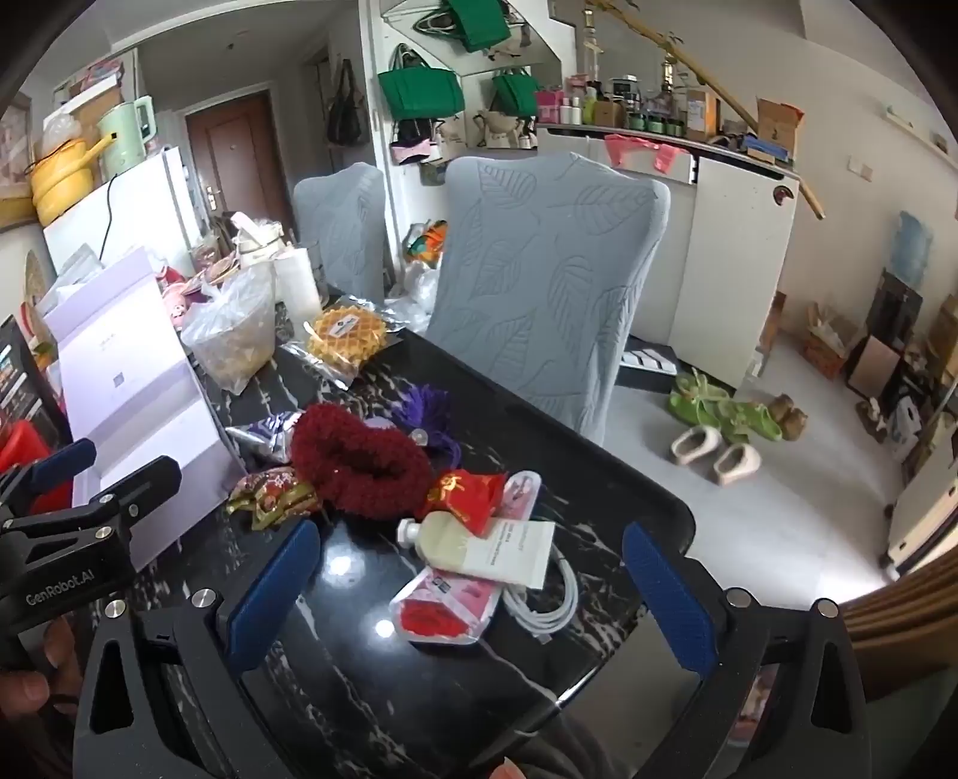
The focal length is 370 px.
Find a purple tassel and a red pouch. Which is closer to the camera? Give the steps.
Purple tassel: pixel (429, 414), depth ≈ 34.5 cm
Red pouch: pixel (467, 492), depth ≈ 25.3 cm
Depths: 25.3 < 34.5
Closer: red pouch
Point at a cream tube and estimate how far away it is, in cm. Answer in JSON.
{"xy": [491, 546], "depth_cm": 22.7}
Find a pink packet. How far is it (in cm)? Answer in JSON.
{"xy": [446, 606], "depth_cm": 20.8}
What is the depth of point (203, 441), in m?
0.352
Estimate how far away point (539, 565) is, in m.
0.214
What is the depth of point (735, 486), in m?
1.046
